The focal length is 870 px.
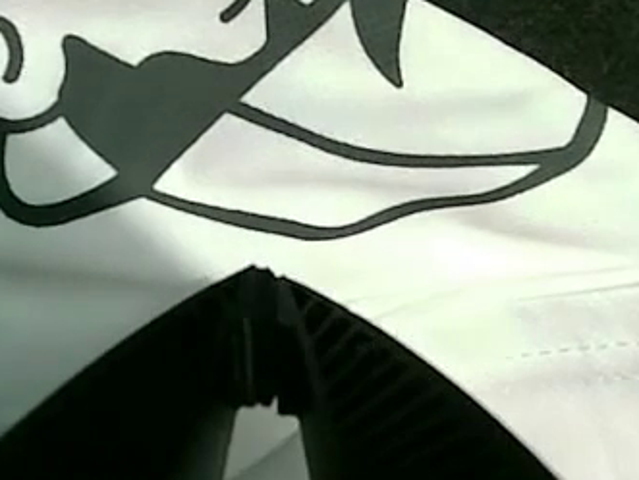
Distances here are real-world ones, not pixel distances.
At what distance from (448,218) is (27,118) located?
2.95 inches

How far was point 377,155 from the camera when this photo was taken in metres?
0.153

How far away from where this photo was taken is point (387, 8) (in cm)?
15.1

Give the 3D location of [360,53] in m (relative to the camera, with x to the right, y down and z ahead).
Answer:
(0.007, -0.033, 0.151)

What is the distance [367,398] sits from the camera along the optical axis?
10.7 cm

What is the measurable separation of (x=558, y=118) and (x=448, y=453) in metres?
0.079

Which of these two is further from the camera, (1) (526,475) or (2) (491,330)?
(2) (491,330)

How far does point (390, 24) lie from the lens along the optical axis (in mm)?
151

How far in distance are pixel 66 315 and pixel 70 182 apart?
2.3 centimetres

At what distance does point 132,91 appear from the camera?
0.485ft

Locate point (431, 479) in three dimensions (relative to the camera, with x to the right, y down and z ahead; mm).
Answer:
(11, 24, 93)

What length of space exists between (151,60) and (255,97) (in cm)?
1.9

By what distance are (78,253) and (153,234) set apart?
0.043 feet

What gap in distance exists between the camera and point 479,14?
0.527 ft

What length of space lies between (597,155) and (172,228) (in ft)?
0.251

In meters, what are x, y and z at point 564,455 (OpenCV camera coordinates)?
(0.041, 0.036, 0.154)

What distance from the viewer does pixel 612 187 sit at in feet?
0.520

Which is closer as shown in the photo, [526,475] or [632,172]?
[526,475]

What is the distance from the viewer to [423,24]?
152mm

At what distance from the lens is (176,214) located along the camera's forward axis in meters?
0.151
